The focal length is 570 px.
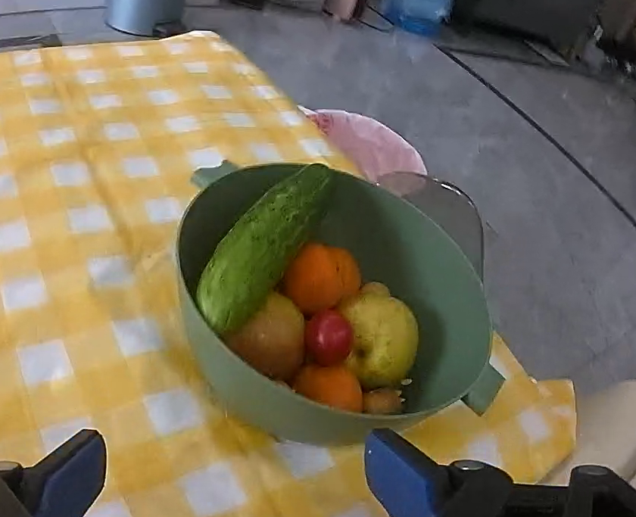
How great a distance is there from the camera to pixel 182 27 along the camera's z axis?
1546mm

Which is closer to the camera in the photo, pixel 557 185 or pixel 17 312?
pixel 17 312

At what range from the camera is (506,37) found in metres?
2.919

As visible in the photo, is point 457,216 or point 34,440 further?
point 457,216

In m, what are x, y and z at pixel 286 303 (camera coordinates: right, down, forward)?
(-0.017, 0.025, 0.309)

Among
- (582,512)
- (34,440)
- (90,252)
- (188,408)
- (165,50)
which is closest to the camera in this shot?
(582,512)

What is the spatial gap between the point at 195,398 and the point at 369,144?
0.774 m

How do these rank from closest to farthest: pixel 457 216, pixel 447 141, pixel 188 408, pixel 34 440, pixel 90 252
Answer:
pixel 34 440 < pixel 188 408 < pixel 90 252 < pixel 457 216 < pixel 447 141

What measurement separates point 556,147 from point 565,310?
38.43 inches

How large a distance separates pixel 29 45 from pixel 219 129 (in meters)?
1.161

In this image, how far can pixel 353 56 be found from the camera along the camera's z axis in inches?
74.05

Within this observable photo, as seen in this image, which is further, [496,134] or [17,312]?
[496,134]

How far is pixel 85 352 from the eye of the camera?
30.3 cm

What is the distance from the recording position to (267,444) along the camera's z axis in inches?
11.84

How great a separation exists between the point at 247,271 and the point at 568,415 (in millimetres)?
373

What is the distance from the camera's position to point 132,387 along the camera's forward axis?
11.72 inches

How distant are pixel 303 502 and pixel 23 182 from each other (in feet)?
0.999

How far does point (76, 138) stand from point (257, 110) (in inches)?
7.48

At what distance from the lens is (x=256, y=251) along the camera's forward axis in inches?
11.00

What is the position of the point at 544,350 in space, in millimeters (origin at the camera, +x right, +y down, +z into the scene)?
(479, 181, 1107)

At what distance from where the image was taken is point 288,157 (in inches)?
20.22

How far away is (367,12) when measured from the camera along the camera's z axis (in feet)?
7.521

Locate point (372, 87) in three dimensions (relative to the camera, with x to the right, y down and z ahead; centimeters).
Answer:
(18.3, -54.0, 173.3)
